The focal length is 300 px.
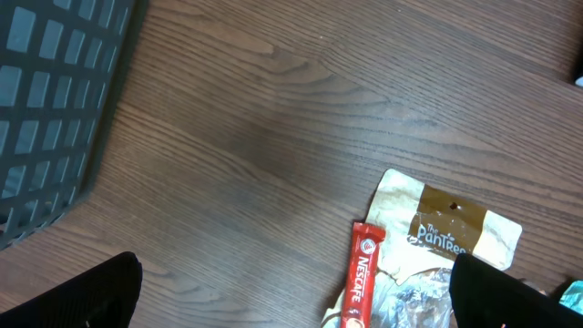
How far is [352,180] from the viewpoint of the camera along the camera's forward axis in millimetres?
320

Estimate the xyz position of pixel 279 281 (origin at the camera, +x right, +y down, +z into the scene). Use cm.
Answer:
(-1.6, 13.6, 34.1)

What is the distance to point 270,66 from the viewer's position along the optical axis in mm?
310

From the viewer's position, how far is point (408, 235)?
1.002 feet

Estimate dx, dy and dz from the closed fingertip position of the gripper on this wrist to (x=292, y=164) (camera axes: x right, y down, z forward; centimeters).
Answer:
(0.1, -3.4, 22.7)

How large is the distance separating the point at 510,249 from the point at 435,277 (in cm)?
8.6

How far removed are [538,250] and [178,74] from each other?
1.421 feet

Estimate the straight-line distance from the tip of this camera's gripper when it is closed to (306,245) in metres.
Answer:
0.245

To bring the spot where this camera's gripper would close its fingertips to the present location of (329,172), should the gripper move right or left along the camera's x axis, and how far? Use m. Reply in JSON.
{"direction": "right", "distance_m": 0.040}

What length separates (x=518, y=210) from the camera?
312 millimetres

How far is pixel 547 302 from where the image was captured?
0.208ft

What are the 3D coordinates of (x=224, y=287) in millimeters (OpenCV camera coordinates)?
(-80, 144, 347)

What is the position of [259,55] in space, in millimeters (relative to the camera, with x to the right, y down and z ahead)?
(-35, -115, 310)

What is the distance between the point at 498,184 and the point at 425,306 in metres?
0.151

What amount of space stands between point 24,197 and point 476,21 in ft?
1.421

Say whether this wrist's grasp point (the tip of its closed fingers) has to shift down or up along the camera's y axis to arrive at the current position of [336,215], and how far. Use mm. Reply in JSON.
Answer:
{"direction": "down", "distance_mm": 22}

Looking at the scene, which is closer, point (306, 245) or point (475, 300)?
point (475, 300)

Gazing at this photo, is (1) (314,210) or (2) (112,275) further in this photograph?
(1) (314,210)

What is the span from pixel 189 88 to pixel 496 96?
12.57 inches

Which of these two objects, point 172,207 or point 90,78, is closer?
point 90,78

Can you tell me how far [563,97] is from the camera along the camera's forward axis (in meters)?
0.295

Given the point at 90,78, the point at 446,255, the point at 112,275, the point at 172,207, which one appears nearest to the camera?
the point at 112,275

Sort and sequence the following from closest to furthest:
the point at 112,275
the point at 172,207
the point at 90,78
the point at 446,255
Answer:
the point at 112,275
the point at 90,78
the point at 446,255
the point at 172,207

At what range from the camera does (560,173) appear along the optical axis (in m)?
0.304

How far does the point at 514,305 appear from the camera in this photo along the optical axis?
0.214 feet

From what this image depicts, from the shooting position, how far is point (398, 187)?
1.033 feet

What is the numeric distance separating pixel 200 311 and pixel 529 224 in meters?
0.383
